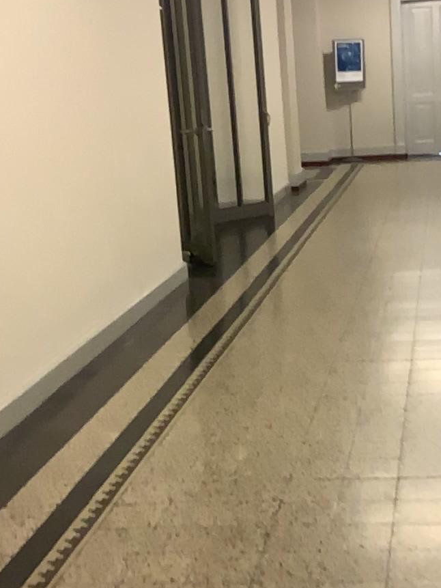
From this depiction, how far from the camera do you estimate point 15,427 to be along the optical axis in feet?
15.8

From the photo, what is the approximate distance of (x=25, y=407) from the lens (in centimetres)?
505

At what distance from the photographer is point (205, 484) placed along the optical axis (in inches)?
155

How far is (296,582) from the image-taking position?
3.15 m

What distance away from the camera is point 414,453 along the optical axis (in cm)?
406
